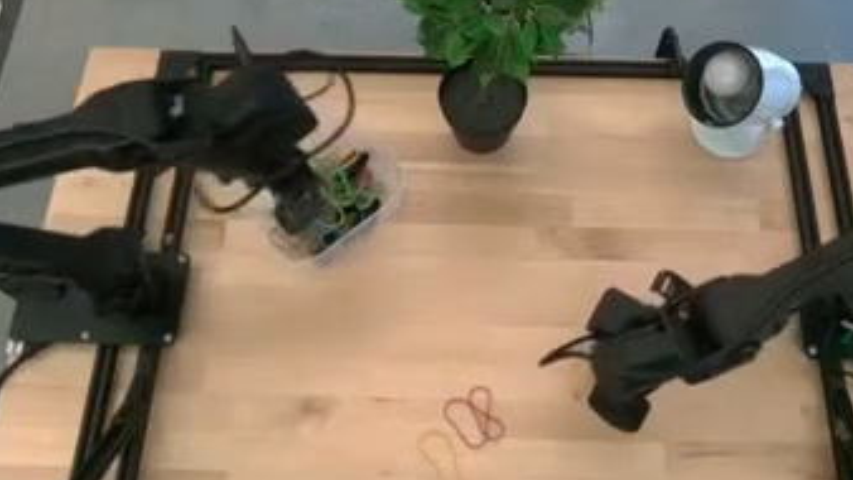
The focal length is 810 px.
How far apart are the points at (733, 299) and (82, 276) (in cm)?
69.0
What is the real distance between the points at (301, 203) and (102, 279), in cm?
26.3
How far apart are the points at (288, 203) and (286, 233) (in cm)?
3.2
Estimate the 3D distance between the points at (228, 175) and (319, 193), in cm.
9.2
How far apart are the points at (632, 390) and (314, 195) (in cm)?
37.1
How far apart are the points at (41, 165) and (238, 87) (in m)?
0.180
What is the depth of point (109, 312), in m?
0.946
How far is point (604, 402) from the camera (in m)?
0.870
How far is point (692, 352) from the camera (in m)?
0.767
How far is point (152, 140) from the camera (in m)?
0.704
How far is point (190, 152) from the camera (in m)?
0.730
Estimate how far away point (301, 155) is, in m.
0.939
